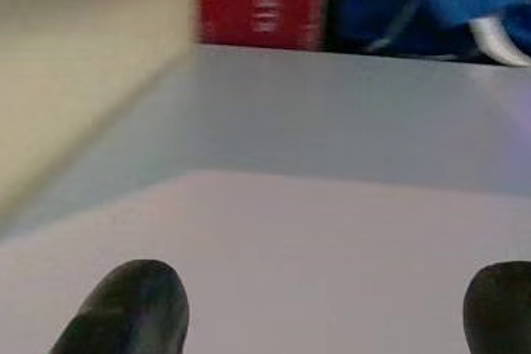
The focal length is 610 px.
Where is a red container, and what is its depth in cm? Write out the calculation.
Pixel: (258, 8)
Edge pixels: (201, 4), (321, 11)
Size in pixels = sqrt((321 - 201)^2 + (11 - 4)^2) = 120 px
Actual size: about 16.0 cm
Distance from the camera = focal length * actual size / size in pixels = 610 * 16.0 / 120 = 81.3 cm
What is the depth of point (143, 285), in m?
0.087
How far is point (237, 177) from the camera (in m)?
0.371
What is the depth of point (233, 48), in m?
0.732
